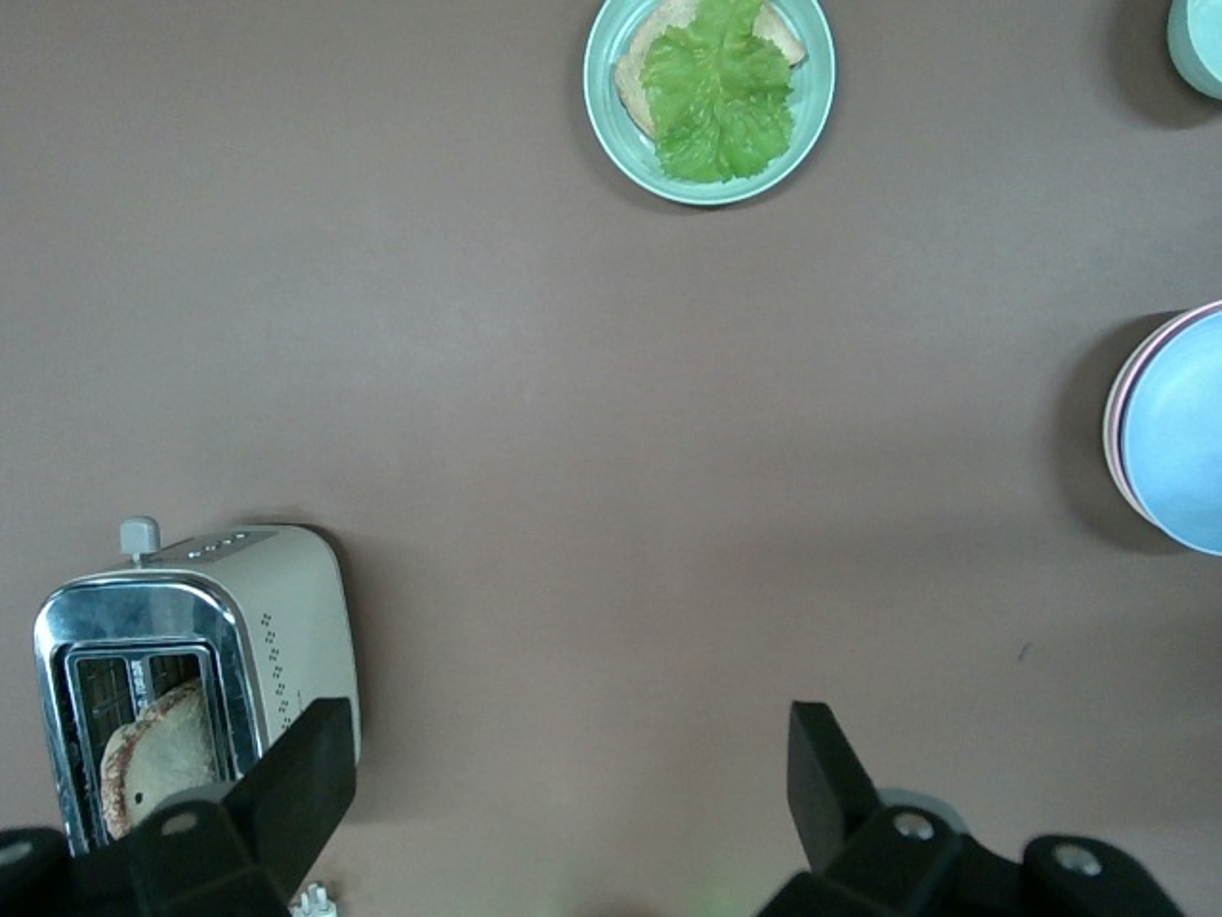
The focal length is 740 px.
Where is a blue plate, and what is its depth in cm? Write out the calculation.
Pixel: (1173, 419)
Edge pixels: (1171, 339), (1171, 535)
Size in the image = 535 - 339 = 196 px
Actual size: about 15.8 cm
Distance = focal length * actual size / size in the image = 740 * 15.8 / 196 = 59.7 cm
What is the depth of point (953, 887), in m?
0.096
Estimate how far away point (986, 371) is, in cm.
62.1
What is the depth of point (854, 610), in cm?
65.1
